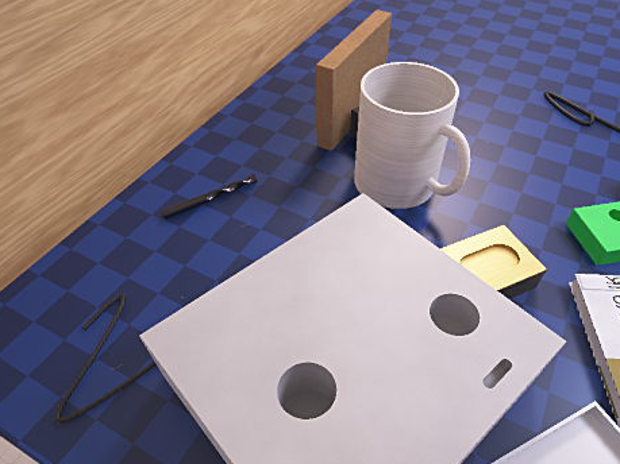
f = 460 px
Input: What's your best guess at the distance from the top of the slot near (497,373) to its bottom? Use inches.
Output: 0.4 inches
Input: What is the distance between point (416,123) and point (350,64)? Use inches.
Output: 5.4 inches
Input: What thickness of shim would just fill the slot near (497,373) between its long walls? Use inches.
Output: 0.3 inches
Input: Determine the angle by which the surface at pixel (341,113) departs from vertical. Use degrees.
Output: 0 deg
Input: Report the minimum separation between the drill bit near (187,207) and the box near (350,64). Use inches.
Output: 3.5 inches
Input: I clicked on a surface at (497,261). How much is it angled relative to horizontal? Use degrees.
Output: 0 deg
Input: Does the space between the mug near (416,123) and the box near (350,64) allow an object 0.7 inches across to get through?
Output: Yep
